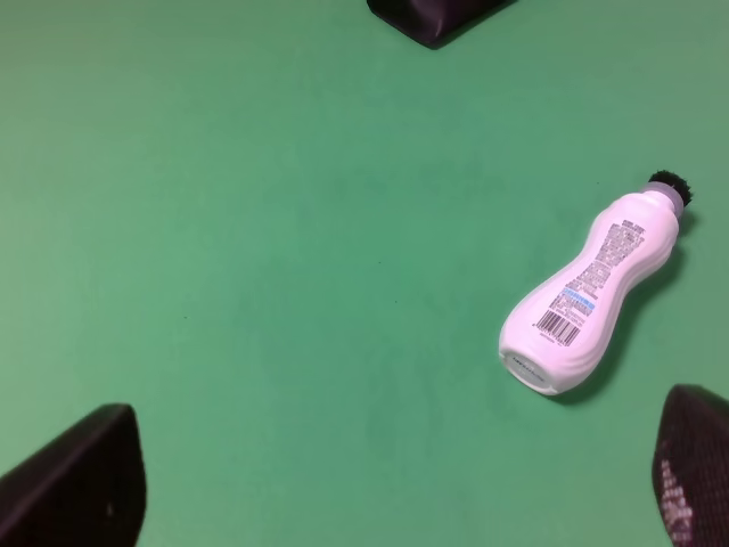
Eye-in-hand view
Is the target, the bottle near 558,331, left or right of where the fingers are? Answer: The answer is right.
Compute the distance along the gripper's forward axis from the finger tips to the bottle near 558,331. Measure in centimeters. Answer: About 19.8 centimeters.
